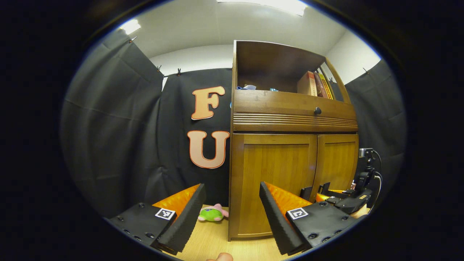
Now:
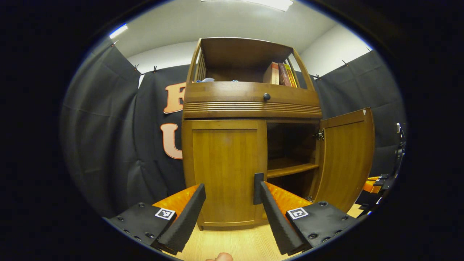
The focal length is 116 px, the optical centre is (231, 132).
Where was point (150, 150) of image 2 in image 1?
[174, 157]
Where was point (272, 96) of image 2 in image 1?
[321, 110]
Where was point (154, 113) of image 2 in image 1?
[180, 118]
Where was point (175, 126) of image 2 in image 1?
[204, 134]
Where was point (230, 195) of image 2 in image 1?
hidden
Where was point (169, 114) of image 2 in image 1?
[197, 120]
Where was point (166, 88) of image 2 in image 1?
[194, 93]
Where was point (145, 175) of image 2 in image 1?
[166, 183]
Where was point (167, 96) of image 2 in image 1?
[195, 101]
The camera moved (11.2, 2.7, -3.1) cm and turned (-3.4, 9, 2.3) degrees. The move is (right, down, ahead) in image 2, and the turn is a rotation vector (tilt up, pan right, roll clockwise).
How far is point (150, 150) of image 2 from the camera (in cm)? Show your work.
Same point in image 1: (174, 157)
Lens distortion: too large to triangulate
Depth by eye ≈ 82.2 cm
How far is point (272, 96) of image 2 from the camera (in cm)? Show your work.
Same point in image 1: (321, 110)
Lens distortion: too large to triangulate
Depth by eye ≈ 40.0 cm
